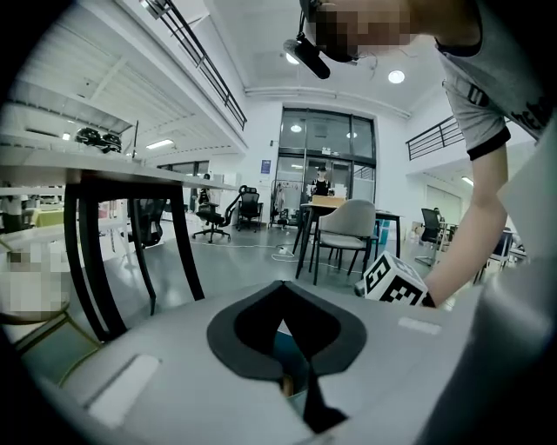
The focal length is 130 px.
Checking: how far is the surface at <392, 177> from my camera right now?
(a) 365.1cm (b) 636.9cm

a

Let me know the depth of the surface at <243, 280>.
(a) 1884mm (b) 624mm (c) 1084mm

c

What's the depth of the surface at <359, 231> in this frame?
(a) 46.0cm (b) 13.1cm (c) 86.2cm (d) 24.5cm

c

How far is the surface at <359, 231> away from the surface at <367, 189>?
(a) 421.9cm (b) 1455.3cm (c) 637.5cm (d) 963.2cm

a

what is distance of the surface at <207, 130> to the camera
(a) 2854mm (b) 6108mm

a

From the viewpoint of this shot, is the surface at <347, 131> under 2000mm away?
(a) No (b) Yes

a

